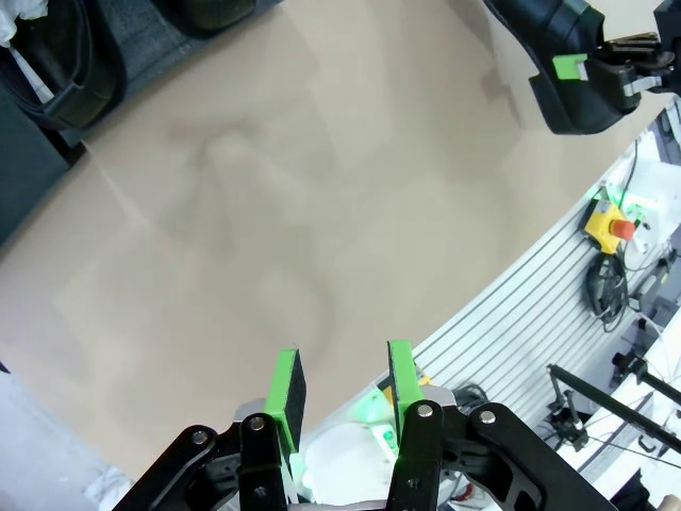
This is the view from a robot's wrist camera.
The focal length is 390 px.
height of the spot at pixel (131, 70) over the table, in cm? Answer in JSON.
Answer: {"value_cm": 6.3}
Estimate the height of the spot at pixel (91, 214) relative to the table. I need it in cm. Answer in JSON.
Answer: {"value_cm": 0.0}
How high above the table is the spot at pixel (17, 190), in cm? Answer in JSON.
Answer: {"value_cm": 6.4}
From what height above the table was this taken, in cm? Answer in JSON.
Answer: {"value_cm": 35.8}
